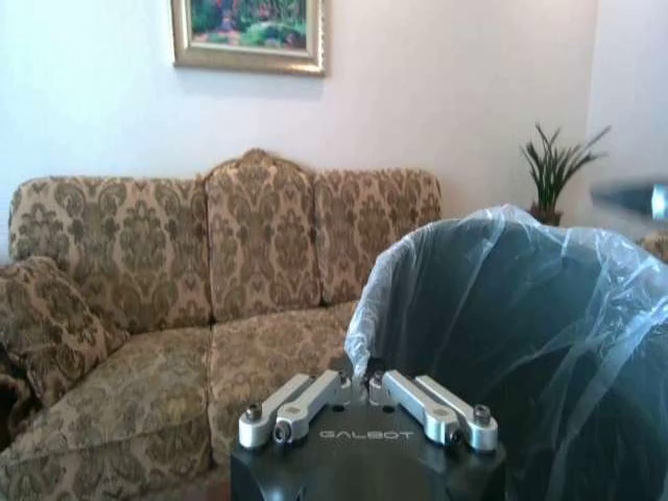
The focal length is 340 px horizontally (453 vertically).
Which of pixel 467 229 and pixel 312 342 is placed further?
pixel 312 342

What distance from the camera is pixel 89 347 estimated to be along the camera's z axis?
46.56 inches

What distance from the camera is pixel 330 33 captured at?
1959mm

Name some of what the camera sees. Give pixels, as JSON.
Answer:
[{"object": "liner", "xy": [361, 365]}]

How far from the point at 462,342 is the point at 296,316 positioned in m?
1.331

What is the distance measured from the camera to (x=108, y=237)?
143.7 centimetres

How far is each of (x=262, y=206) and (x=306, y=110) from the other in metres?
0.573

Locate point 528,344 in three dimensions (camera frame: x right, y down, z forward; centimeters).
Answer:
(15.6, 5.7, 27.5)

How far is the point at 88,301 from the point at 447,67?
2.200 meters

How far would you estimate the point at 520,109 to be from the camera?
243.4 centimetres

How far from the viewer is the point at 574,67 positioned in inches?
101.04

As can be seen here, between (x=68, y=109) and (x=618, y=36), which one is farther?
(x=618, y=36)

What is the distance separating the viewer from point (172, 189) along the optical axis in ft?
5.069

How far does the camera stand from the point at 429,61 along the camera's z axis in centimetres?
216.8

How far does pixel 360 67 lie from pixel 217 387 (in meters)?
1.581

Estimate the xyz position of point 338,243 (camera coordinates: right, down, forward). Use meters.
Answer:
(0.008, -0.033, 1.754)

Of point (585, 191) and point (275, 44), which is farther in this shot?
point (585, 191)

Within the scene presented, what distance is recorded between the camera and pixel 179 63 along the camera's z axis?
1708mm
